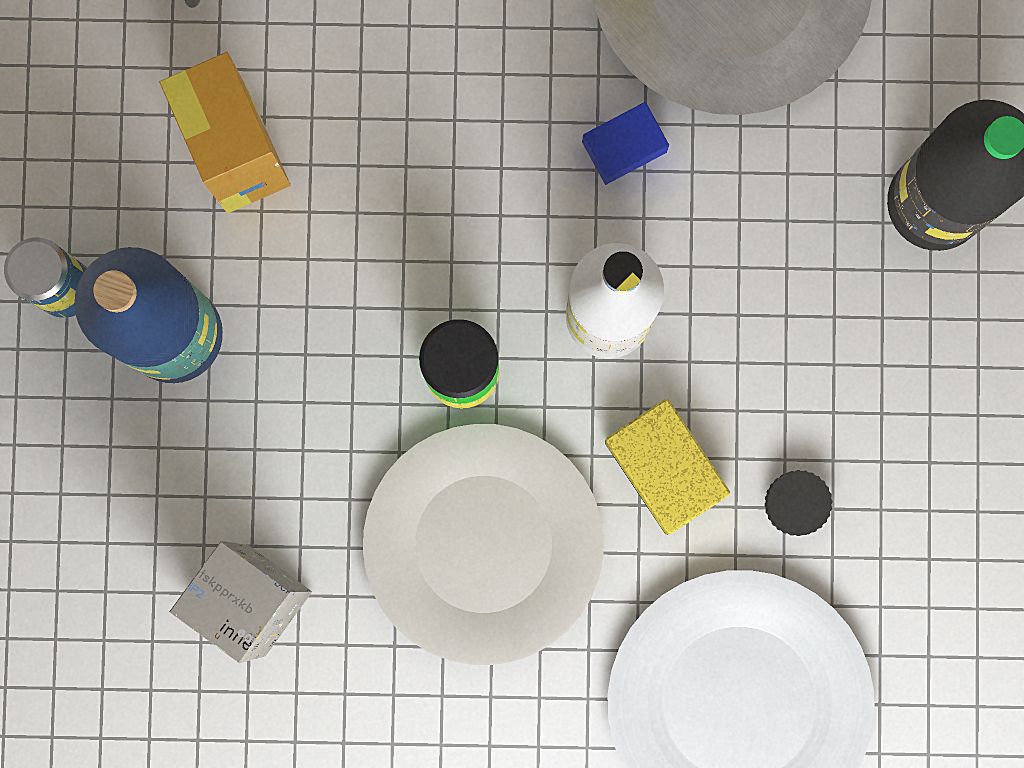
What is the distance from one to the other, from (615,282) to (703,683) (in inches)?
17.35

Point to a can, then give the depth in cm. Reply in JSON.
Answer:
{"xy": [44, 275], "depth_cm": 198.8}

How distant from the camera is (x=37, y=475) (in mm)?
2108

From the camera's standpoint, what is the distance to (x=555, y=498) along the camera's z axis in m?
2.095

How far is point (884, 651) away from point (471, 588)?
36.5cm

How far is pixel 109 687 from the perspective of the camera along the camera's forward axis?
2092 mm

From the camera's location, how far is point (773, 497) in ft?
6.820

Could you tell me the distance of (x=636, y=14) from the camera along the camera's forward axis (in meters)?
2.131

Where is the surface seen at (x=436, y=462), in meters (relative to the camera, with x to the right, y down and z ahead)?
(-0.066, 0.069, 2.096)

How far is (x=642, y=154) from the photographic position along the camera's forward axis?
6.861ft

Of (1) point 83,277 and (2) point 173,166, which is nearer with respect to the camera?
(1) point 83,277

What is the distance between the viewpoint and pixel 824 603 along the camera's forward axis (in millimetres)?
2077

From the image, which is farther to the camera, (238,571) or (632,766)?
(632,766)

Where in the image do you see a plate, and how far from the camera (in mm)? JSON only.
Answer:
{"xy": [483, 544], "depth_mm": 2097}

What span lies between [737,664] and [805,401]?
0.782 ft

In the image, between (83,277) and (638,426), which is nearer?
(83,277)

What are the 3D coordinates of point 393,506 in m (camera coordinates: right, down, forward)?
(-0.103, 0.107, 2.092)

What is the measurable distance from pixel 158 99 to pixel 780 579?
0.694m

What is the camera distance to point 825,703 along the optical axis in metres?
2.082
